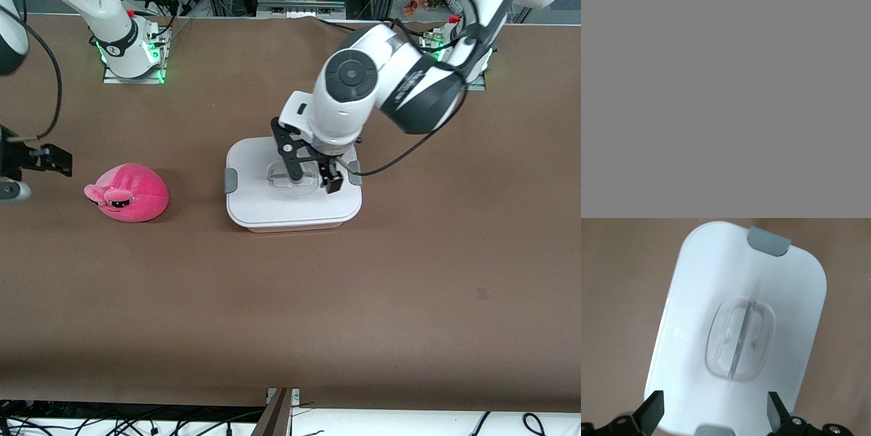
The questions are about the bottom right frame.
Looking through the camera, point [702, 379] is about 276 mm away.
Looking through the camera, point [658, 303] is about 377 mm away.
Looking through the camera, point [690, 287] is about 262 mm away.
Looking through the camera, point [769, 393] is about 146 mm away.
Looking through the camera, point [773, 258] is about 275 mm away.
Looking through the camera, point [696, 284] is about 263 mm away.
